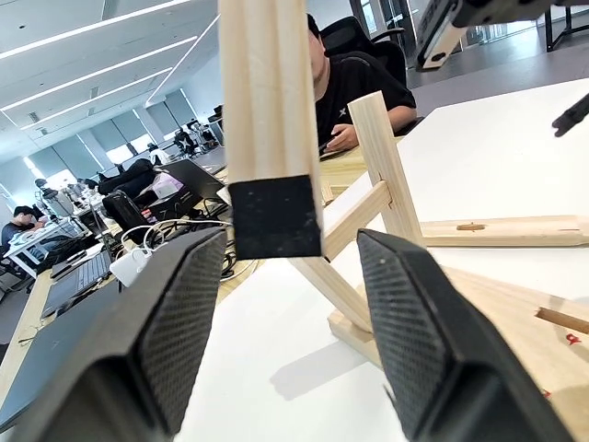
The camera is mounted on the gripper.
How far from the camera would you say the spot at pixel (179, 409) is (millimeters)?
about 68 millimeters
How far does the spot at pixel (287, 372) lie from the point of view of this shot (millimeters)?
about 328 millimeters
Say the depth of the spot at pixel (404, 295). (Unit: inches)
about 2.6 inches
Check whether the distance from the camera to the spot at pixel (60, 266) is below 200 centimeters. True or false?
true
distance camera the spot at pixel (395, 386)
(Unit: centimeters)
about 7.4 centimeters
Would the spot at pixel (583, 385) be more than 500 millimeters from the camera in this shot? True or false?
false
